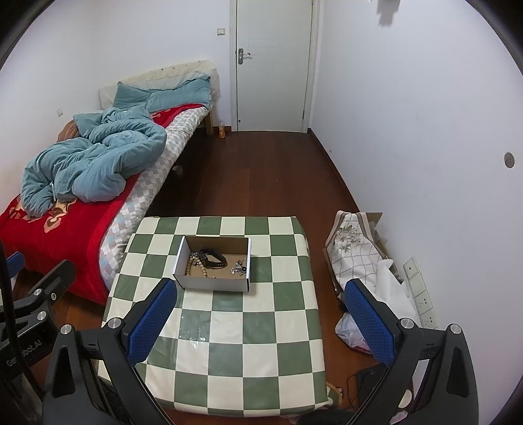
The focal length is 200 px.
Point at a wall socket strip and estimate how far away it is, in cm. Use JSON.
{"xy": [424, 304], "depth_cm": 58.1}
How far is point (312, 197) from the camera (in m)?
1.48
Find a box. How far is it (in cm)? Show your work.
Position in the image: (233, 248)
Edges: (210, 290), (213, 236)
Span in pixels = sqrt((213 - 210)**2 + (290 - 236)**2) = 54 px
Physical span ~ 14.1 cm
Distance from the camera = focal length * physical span / span in pixels = 200 * 14.1 / 54 = 52.2 cm
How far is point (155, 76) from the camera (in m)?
1.62
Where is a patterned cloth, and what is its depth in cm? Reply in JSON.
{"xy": [227, 353], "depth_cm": 37.6}
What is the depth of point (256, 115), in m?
2.18
